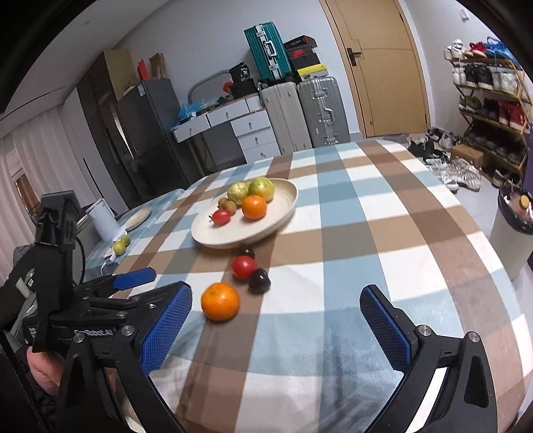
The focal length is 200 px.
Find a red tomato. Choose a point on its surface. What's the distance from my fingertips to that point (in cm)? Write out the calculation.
Where the fingertips would meet: at (277, 286), depth ≈ 12.9 cm
Red tomato: at (244, 266), depth ≈ 24.2 cm
Forward = object depth − fingertip depth = 24.2 − 12.9 = 11.3 cm
Right of the fingertips ≈ -4.0 cm
Down from the fingertips ≈ 0.7 cm
Straight-line distance = √(forward² + right² + down²) = √(11.3² + (-4.0)² + 0.7²) = 12.0 cm
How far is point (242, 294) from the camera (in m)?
0.238
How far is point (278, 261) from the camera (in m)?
0.267
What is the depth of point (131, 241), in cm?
78.3
